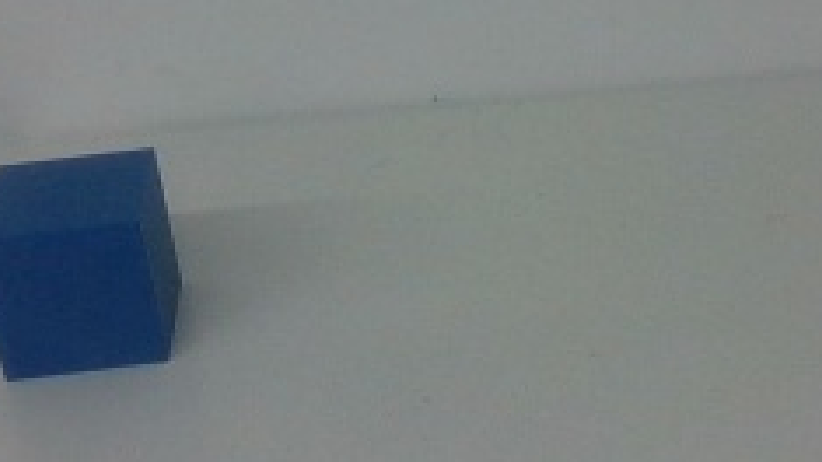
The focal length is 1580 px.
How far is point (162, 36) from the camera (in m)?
0.63
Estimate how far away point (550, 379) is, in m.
0.46
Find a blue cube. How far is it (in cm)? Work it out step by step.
Position in the image: (78, 271)
Endpoints: (62, 162), (88, 370)
Size in the image = √((88 - 62)² + (370 - 162)²) = 210 px
Physical size ≈ 6.7 cm
Distance from the camera = focal length × physical size / size in the image = 1580 × 6.7 / 210 = 50.4 cm
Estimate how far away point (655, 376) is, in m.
0.46
